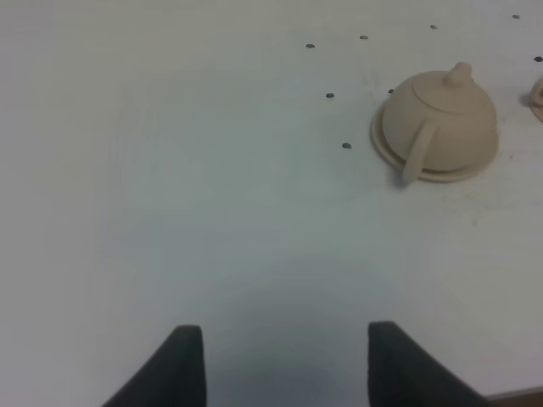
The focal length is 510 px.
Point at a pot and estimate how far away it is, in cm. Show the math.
Position in the image: (442, 124)
Edge pixels: (374, 145), (495, 112)
Span in pixels = sqrt((495 - 374)**2 + (145 - 112)**2) = 125 px
True span ~ 8.8 cm
Depth = focal length * true span / span in pixels = 510 * 8.8 / 125 = 35.9 cm
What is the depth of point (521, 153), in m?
0.41
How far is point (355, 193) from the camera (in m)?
0.38
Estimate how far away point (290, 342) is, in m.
0.31
